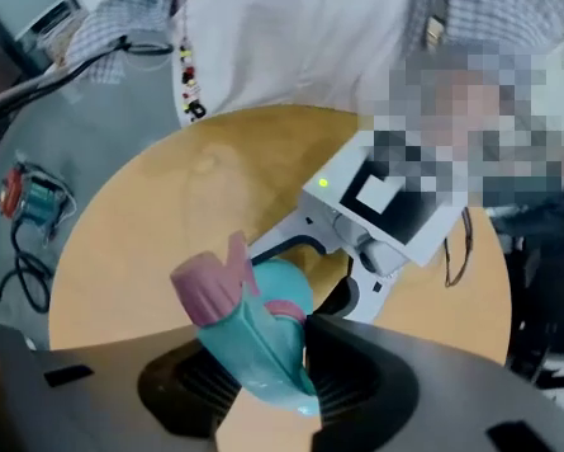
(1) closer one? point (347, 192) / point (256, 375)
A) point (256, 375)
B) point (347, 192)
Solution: A
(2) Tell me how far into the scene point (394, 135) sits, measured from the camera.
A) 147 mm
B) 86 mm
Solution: B
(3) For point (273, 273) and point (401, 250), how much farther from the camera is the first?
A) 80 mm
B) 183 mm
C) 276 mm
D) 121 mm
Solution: A
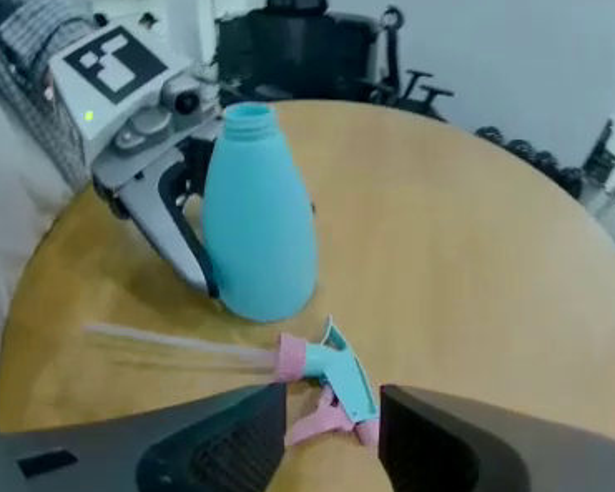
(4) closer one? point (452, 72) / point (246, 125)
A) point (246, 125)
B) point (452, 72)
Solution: A
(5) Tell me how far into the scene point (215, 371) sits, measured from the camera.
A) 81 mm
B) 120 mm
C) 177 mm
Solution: C
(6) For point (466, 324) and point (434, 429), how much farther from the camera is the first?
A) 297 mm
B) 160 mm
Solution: B
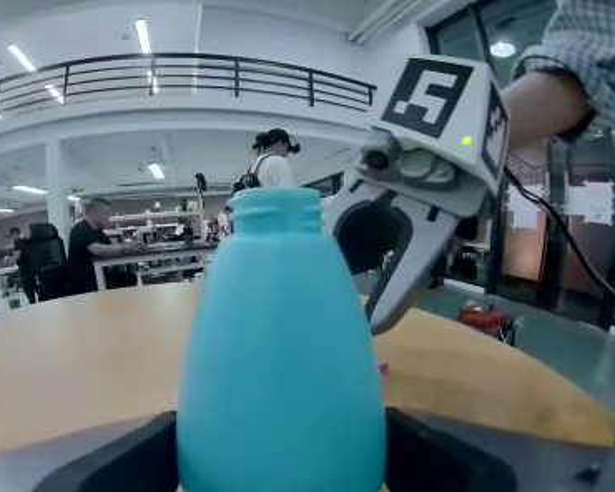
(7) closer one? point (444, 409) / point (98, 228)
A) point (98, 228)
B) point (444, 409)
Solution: B
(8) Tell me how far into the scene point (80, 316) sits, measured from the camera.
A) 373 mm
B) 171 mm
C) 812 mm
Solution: A
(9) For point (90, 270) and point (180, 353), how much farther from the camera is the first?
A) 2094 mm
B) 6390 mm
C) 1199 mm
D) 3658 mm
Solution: C
